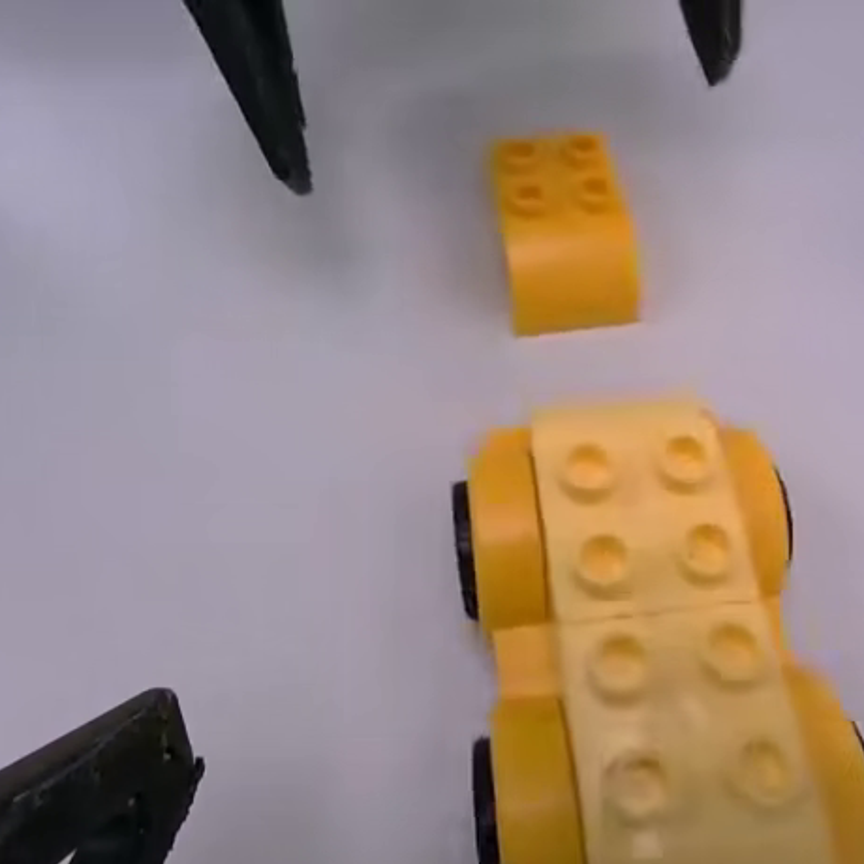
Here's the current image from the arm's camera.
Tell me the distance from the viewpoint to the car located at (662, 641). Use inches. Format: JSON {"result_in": 4.2}
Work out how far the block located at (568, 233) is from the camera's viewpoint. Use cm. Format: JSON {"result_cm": 17.5}
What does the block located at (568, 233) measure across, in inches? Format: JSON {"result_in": 1.3}
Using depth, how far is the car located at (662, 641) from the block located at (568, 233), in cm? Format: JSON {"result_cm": 10.5}
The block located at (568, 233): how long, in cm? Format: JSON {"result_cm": 5.2}
